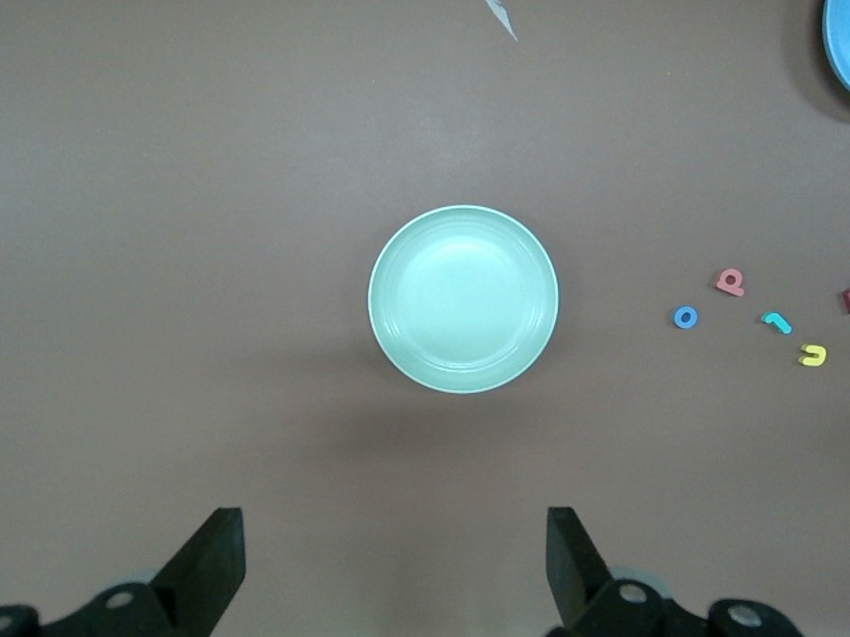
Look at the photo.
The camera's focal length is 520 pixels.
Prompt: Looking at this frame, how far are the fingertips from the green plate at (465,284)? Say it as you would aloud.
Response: forty-one centimetres

